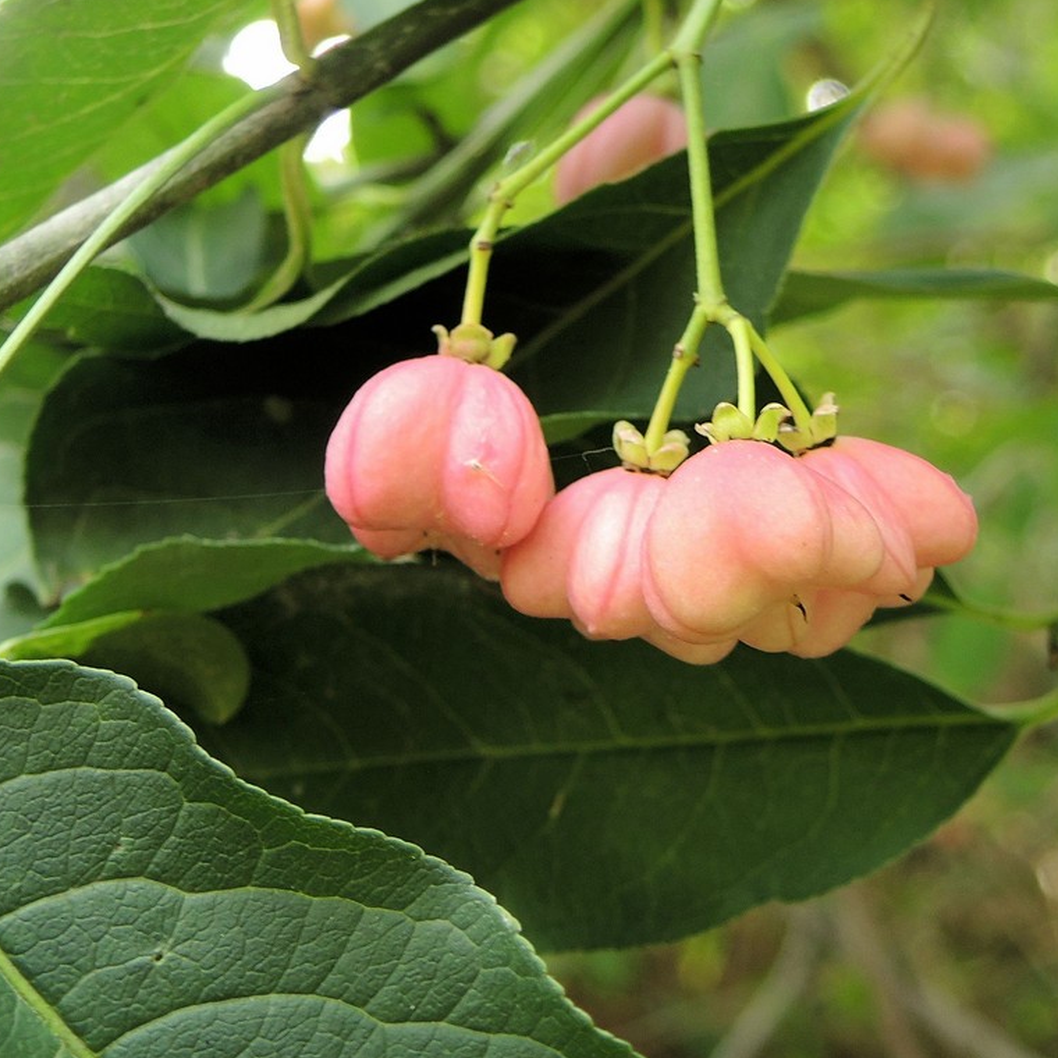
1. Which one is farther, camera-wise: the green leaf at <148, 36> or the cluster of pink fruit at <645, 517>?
Of the two, the green leaf at <148, 36> and the cluster of pink fruit at <645, 517>, the farther is the green leaf.
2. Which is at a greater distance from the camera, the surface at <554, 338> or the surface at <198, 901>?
Out of the surface at <554, 338> and the surface at <198, 901>, the one further from the camera is the surface at <554, 338>.
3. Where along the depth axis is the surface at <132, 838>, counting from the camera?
The surface at <132, 838> is at a depth of 12.7 cm.
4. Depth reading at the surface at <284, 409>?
The z-distance from the camera to the surface at <284, 409> is 15.6 cm.
